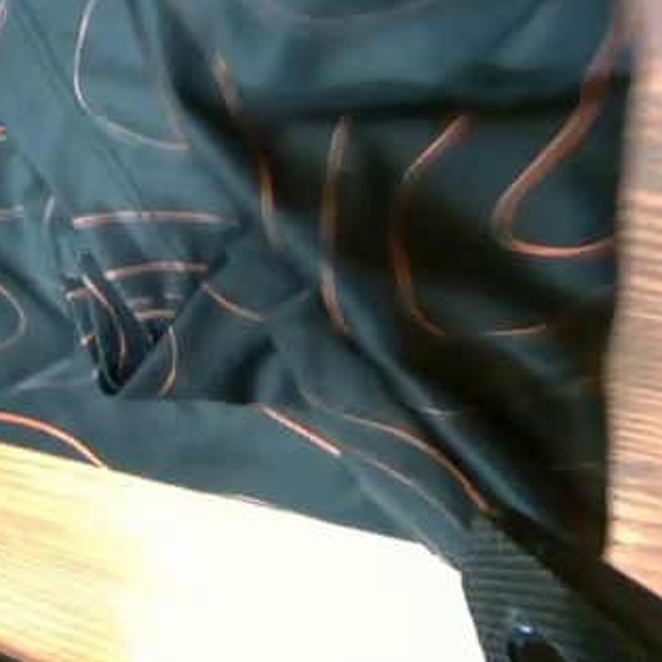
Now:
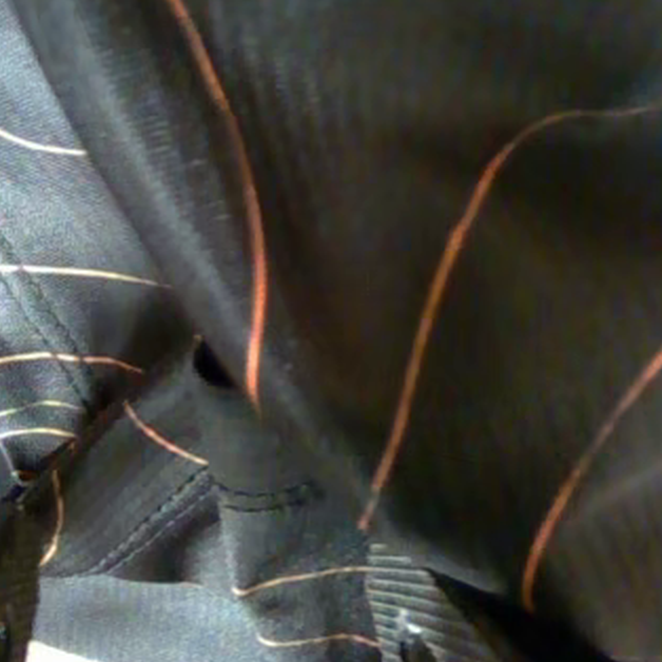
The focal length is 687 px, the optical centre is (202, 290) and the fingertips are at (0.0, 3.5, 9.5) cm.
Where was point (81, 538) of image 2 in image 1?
[188, 366]
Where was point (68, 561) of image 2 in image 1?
[182, 384]
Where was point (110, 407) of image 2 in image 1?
[198, 290]
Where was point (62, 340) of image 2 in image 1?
[173, 254]
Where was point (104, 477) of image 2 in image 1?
[192, 328]
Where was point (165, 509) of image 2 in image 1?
[235, 343]
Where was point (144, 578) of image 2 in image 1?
[226, 400]
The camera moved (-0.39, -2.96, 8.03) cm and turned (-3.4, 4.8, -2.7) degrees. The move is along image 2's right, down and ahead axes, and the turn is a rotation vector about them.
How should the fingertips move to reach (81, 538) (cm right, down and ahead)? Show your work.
Match in image 1: (188, 366)
Lens distortion: small
Corrected for the turn = (188, 366) rotated by (3.4, -4.8, 2.7) degrees = (128, 323)
Parallax in y = 323 - 538 = -215 px
Pixels from centre = 323 - 290 = 33 px
Depth = (focal length * move down - pixels from centre * move ahead) / parallax = (687 * (-2.96) - 33 * 8.03) / (-215) = (-2033.52 - 264.99) / (-215) = -2298.51 / (-215) = 10.7 cm
Right of the camera = (x - centre x) * depth / focal length = (81 - 202) * 10.7 / 687 = -1.9 cm
Down from the camera = (y - centre y) * depth / focal length = (538 - 290) * 10.7 / 687 = 3.9 cm
Offset = (right, down, depth) - fingertips = (-1.9, 3.9, 10.7) - (0.0, 3.5, 9.5) = (-1.9, 0.4, 1.2) cm
Would the fingertips close on that exact spot? maybe
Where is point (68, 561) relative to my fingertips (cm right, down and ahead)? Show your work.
Match in image 1: (182, 384)
Lens distortion: small
Corrected for the turn = (182, 384) rotated by (3.4, -4.8, 2.7) degrees = (121, 341)
Parallax in y = 341 - 561 = -220 px
Pixels from centre = 341 - 290 = 51 px
Depth = (focal length * move down - pixels from centre * move ahead) / parallax = (687 * (-2.96) - 51 * 8.03) / (-220) = (-2033.52 - 409.53) / (-220) = -2443.05 / (-220) = 11.1 cm
Right of the camera = (x - centre x) * depth / focal length = (68 - 202) * 11.1 / 687 = -2.2 cm
Down from the camera = (y - centre y) * depth / focal length = (561 - 290) * 11.1 / 687 = 4.4 cm
Offset = (right, down, depth) - fingertips = (-2.2, 4.4, 11.1) - (0.0, 3.5, 9.5) = (-2.2, 0.9, 1.6) cm
Would the fingertips close on that exact spot? maybe
